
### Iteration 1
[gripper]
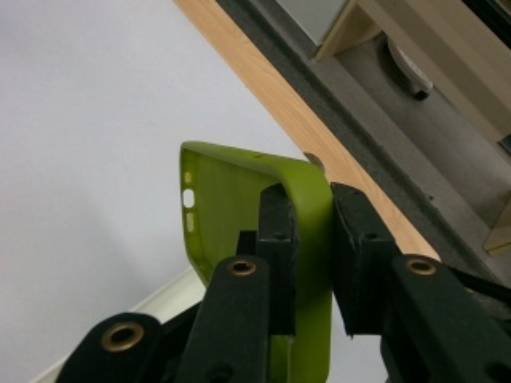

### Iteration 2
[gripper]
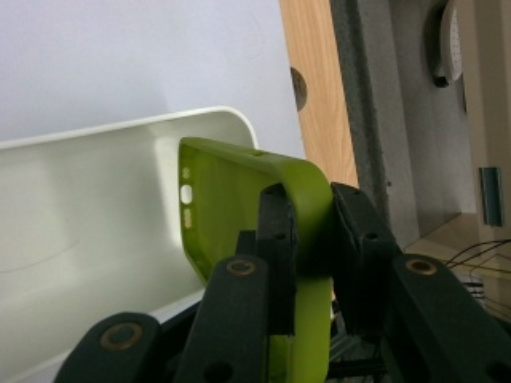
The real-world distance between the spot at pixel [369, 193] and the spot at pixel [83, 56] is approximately 126 cm.
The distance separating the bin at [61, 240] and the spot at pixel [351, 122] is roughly 120 cm.
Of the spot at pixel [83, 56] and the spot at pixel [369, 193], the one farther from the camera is the spot at pixel [369, 193].
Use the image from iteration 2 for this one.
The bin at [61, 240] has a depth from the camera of 23 cm.
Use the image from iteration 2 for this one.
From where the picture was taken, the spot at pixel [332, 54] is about 40 cm away.
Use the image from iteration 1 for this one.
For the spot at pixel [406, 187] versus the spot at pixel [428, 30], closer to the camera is the spot at pixel [428, 30].
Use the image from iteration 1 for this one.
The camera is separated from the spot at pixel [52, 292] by 31 cm.
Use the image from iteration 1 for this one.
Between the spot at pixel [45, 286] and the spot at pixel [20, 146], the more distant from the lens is the spot at pixel [20, 146].
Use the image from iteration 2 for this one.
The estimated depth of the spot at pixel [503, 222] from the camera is 113 cm.
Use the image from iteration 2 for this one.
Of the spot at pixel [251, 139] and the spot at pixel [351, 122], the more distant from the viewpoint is the spot at pixel [351, 122].
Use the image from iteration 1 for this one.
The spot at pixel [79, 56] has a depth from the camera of 43 cm.
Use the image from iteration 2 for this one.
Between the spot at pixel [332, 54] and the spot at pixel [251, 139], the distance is 25 cm.
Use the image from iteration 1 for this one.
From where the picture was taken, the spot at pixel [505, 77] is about 111 cm away.
